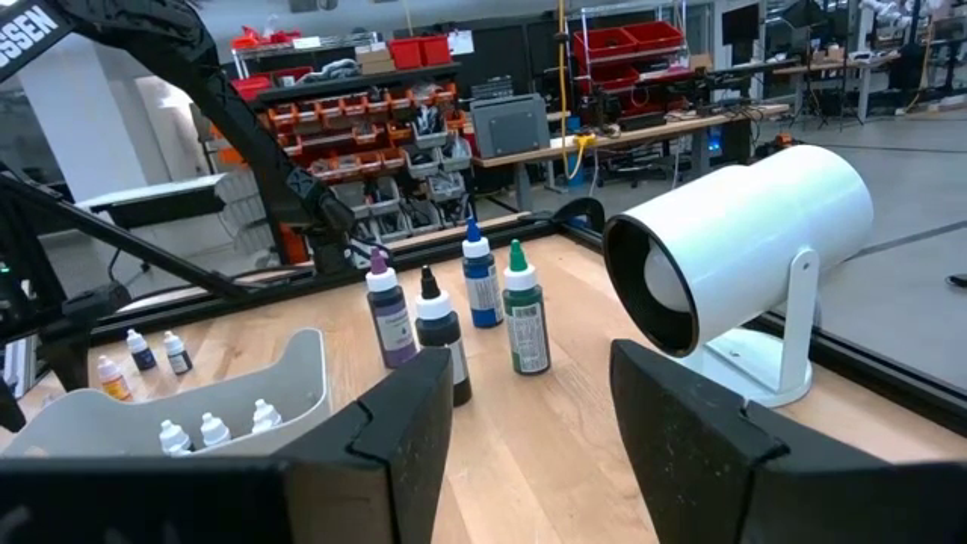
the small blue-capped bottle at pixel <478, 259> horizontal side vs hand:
left
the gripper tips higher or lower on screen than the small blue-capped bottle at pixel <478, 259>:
lower
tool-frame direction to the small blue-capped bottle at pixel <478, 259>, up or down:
down
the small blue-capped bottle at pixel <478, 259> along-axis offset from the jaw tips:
39.0cm
